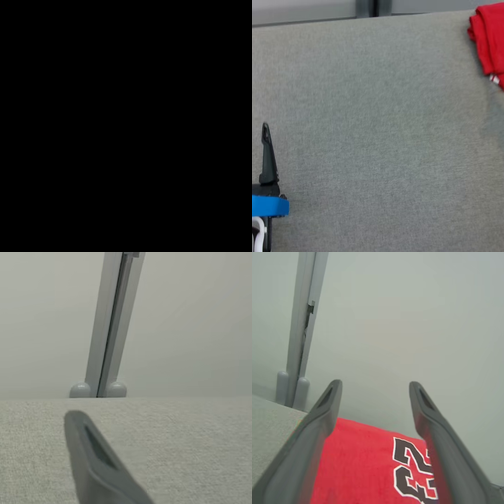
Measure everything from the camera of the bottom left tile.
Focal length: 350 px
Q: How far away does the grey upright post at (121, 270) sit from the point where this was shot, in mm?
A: ~642 millimeters
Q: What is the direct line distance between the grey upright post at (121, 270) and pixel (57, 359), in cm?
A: ~18.7 centimeters
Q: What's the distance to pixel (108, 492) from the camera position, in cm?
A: ~7.9 centimeters
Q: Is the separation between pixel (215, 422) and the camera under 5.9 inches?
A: nope
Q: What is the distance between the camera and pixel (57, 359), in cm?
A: ~65.1 centimeters
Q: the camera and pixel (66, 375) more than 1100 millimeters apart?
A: nope
